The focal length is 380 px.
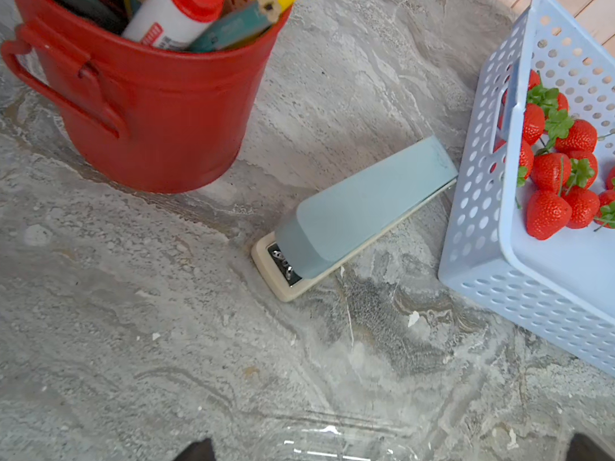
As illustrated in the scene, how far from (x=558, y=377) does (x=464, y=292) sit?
12.2cm

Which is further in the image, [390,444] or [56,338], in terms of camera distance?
[390,444]

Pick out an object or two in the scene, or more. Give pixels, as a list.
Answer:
- clear container (337, 454)

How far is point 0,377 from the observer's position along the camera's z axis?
0.644ft

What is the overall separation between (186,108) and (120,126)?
0.024 meters

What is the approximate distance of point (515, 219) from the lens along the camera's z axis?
12.57 inches

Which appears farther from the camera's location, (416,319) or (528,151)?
(528,151)

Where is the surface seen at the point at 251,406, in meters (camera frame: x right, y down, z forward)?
(-0.028, 0.090, 0.218)

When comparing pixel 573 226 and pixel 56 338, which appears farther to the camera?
pixel 573 226

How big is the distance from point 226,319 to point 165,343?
0.031 metres

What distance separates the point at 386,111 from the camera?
0.307m

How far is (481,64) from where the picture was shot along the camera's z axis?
0.365m

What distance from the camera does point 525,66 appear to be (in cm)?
25.3

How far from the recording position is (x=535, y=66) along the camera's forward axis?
337mm

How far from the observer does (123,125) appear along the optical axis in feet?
0.535

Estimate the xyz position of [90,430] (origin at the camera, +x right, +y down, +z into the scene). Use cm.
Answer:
(-9.6, 8.6, 19.8)

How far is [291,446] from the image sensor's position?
217mm

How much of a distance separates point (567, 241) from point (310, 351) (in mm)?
277
